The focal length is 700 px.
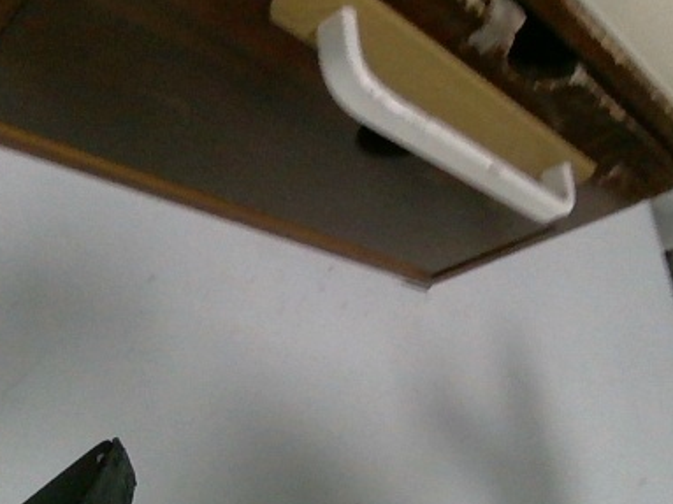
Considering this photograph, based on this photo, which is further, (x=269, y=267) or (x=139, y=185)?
(x=269, y=267)

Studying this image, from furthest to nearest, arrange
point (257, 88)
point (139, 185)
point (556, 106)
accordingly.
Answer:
point (139, 185) → point (556, 106) → point (257, 88)

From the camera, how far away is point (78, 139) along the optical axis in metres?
0.302

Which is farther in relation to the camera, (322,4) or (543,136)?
(543,136)

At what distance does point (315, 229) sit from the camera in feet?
1.336

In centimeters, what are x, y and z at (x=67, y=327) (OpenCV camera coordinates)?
(-11.5, 3.2, 29.8)

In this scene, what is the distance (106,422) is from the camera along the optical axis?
29.7 cm

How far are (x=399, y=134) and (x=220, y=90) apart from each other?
0.235 feet

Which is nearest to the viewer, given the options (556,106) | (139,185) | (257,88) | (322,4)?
(322,4)

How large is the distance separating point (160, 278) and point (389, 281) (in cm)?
18.3

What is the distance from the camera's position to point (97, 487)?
3.42 inches

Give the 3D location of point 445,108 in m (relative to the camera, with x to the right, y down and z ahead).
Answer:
(0.045, -0.059, 0.292)

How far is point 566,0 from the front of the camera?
248 millimetres

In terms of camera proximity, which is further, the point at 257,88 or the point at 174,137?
the point at 174,137

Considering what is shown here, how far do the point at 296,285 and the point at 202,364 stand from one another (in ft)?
0.286

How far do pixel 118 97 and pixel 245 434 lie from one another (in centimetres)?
17.3

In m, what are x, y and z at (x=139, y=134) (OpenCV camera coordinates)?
(-0.084, -0.050, 0.302)

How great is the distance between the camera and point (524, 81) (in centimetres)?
28.8

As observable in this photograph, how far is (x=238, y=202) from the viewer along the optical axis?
0.370 meters

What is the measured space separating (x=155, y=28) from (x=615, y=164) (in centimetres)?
23.7

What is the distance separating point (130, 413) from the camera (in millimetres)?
307

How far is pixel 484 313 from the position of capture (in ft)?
1.824
